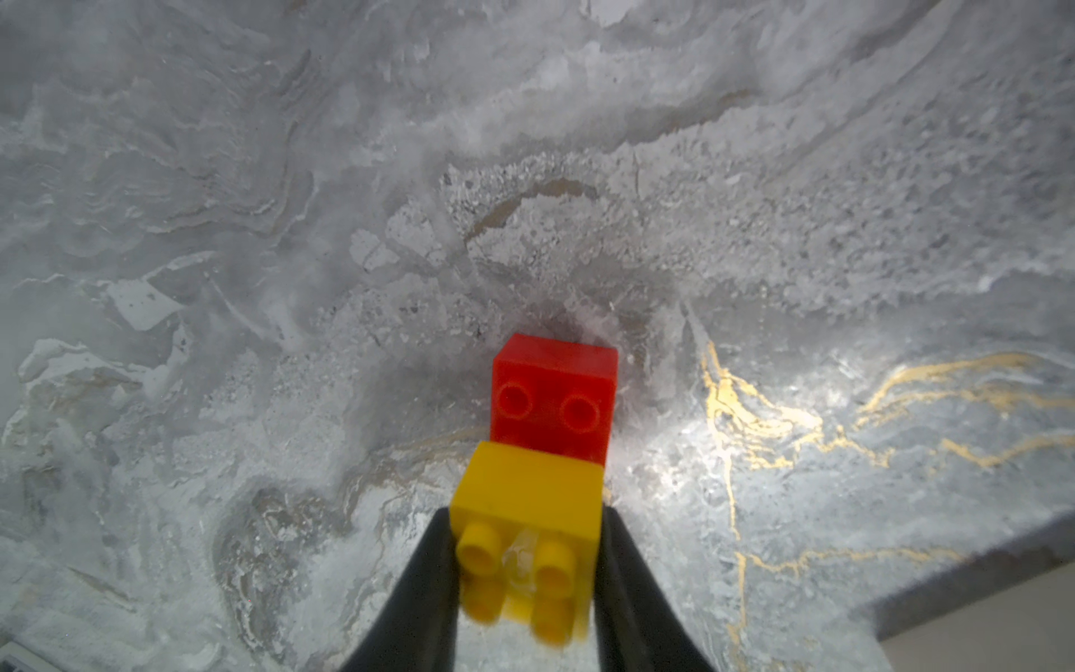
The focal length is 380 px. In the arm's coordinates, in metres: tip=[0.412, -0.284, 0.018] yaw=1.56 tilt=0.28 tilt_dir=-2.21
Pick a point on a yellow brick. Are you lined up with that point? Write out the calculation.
Yellow brick: pixel (528, 495)
Going straight down, the gripper lands at: (529, 531)
Error right in the image ≈ 0.001 m
Error up in the image ≈ 0.016 m
Image right, in the arm's axes = (cos(yaw), sin(yaw)) = (cos(1.56), sin(1.56)) = (0.011, 1.000)
Image up, in the arm's axes = (-sin(yaw), cos(yaw)) = (-1.000, 0.011)
Move = error right × image right + error up × image up = 0.001 × (0.011, 1.000) + 0.016 × (-1.000, 0.011) = (-0.016, 0.001) m
Target = tip + move = (0.412, -0.284) + (-0.016, 0.001) = (0.396, -0.283) m
Distance to move = √((-0.016)² + 0.001²) = 0.016 m
Lined up (within 0.02 m)? 0.016 < 0.02, so yes
